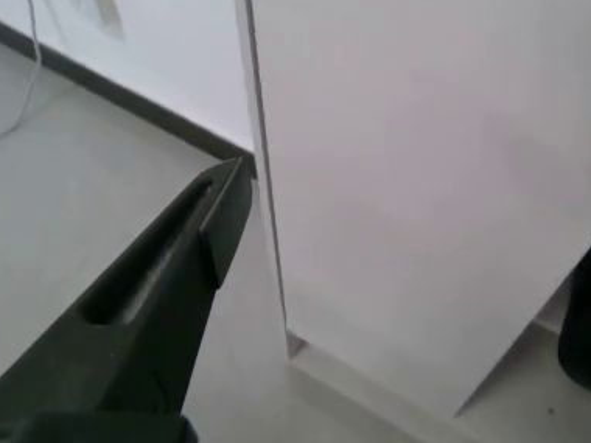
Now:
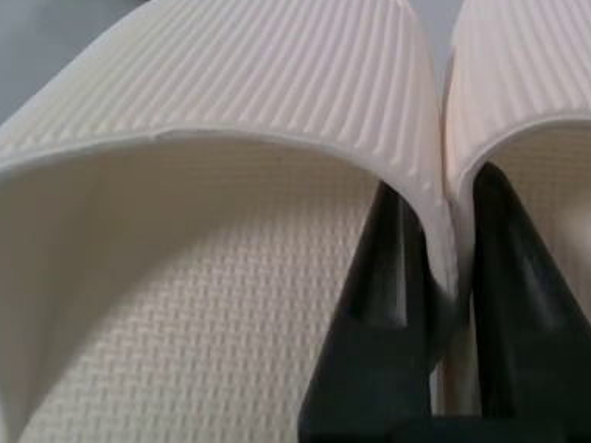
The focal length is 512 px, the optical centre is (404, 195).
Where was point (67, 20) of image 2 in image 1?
out of view
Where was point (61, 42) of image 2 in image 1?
out of view
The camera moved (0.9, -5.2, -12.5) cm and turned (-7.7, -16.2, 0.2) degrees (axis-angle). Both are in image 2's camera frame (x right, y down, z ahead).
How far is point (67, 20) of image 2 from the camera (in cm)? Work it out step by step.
Match in image 1: out of view, so can't triangulate
Depth by eye: about 164.8 cm
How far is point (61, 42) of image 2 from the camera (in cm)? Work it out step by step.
Match in image 1: out of view, so can't triangulate
Depth by eye: about 161.1 cm
